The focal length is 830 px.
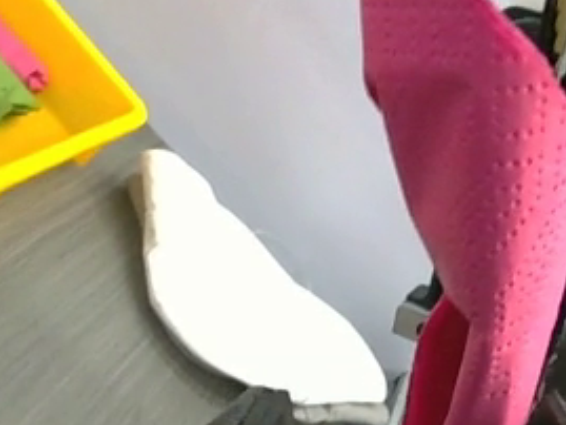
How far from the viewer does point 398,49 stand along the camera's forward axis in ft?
0.336

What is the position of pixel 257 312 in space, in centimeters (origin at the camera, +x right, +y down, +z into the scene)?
(-2.0, 8.4, 70.0)

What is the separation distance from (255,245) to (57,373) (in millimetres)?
267

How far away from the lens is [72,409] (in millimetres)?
544

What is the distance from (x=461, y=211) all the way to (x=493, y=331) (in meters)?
0.017

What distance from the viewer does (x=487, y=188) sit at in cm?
10.0

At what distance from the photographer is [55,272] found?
61.0cm

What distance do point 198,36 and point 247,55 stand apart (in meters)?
0.049

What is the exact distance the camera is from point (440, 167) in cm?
10.4

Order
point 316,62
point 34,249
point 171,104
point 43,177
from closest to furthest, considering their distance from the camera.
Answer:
point 34,249
point 43,177
point 316,62
point 171,104

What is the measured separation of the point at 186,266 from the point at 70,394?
6.03 inches

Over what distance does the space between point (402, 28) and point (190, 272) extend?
1.900ft

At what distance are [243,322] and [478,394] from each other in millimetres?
569

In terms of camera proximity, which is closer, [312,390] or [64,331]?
[64,331]

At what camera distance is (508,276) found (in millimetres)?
104

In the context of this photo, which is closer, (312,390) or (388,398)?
(312,390)

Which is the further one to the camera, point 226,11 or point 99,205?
point 226,11

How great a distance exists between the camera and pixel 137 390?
593 millimetres

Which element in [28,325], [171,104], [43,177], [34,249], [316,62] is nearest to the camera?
[28,325]

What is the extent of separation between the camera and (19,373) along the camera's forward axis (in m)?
0.533

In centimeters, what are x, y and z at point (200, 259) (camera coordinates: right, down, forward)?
(-6.4, 3.9, 68.4)

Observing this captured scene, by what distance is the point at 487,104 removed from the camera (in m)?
0.096

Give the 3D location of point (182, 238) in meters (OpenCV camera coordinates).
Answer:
(-0.077, 0.022, 0.677)
